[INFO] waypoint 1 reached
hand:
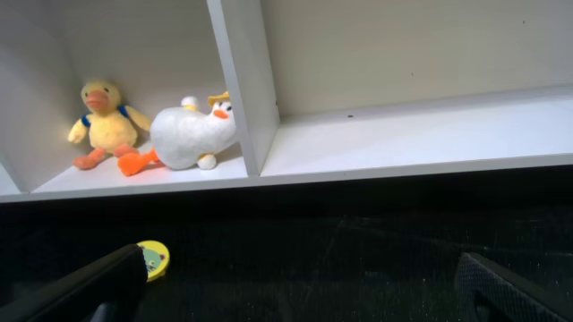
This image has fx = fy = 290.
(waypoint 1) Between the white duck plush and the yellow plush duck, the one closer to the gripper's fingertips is the white duck plush.
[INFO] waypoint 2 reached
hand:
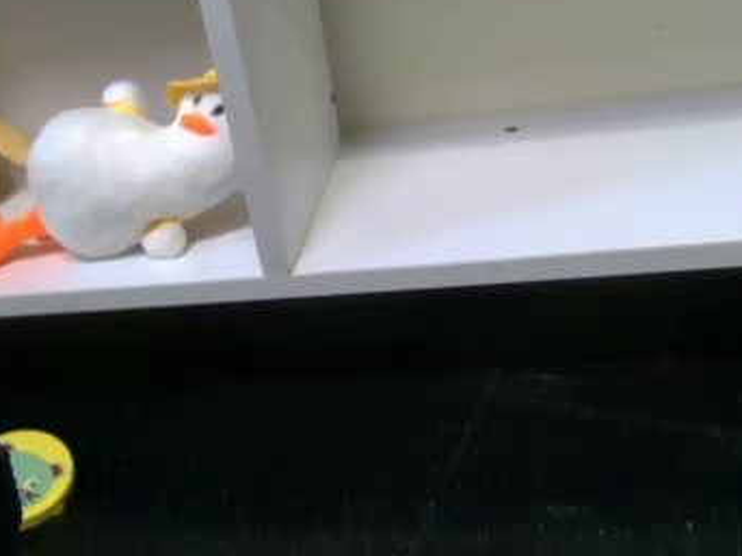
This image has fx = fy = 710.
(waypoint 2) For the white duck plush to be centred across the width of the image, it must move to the right.
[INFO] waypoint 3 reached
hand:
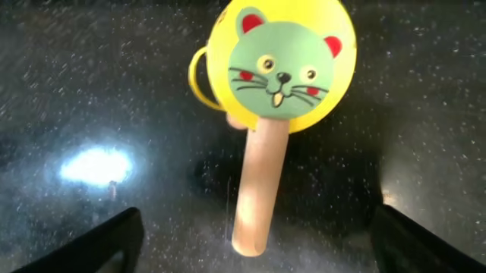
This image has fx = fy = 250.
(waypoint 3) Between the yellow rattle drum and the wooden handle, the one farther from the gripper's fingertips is the yellow rattle drum.
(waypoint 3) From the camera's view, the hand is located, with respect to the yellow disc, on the left.
